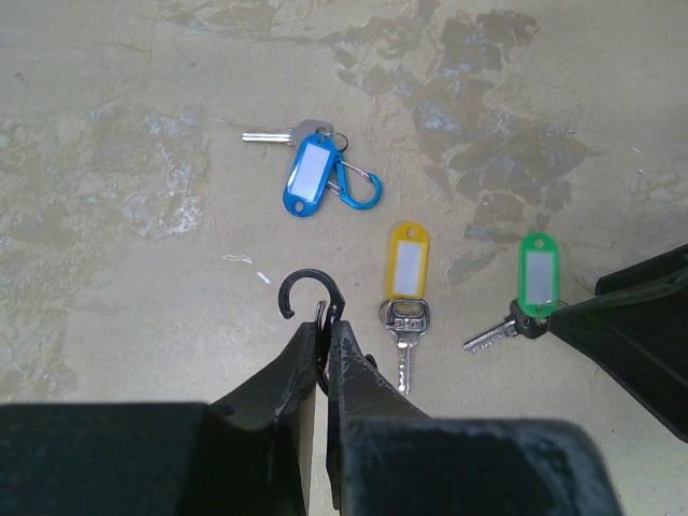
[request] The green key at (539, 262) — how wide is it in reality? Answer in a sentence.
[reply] To grasp the green key at (539, 262), the gripper must open about 0.9 in.
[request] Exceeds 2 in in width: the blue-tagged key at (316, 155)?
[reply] no
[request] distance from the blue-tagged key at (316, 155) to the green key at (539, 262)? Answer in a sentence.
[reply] The segment joining the blue-tagged key at (316, 155) and the green key at (539, 262) has a length of 5.6 in.
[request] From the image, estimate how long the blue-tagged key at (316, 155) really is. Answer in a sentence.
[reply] Tip to tip, the blue-tagged key at (316, 155) measures about 1.9 in.
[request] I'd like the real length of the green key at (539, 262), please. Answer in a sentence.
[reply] The longest measurement of the green key at (539, 262) is around 1.9 in.
